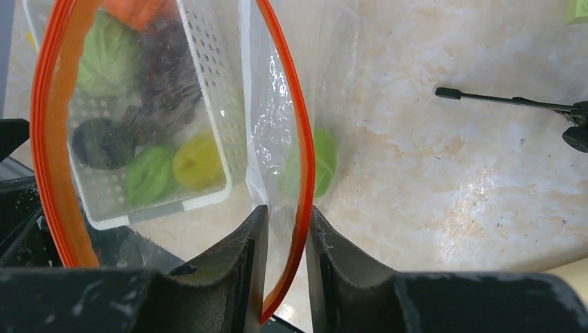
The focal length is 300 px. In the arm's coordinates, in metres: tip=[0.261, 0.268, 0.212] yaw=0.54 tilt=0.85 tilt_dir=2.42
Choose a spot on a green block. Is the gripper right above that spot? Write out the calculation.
Green block: at (572, 13)
Spot straight below the gripper: (290, 207)
Offset right in the image ≈ 0.188 m
Offset up in the image ≈ 0.142 m
Image right, in the arm's axes = (cos(yaw), sin(yaw)) = (cos(0.54), sin(0.54)) = (0.858, 0.514)
Image up, in the arm's axes = (-sin(yaw), cos(yaw)) = (-0.514, 0.858)
Move = offset right · image right + offset up · image up = 0.188 · (0.858, 0.514) + 0.142 · (-0.514, 0.858) = (0.088, 0.218) m
Goal = tip + move = (0.261, 0.268) + (0.088, 0.218) = (0.349, 0.486) m
Length of the move = √(0.088² + 0.218²) = 0.235 m
Lined up (within 0.02 m)? 0.235 ≥ 0.02, so no
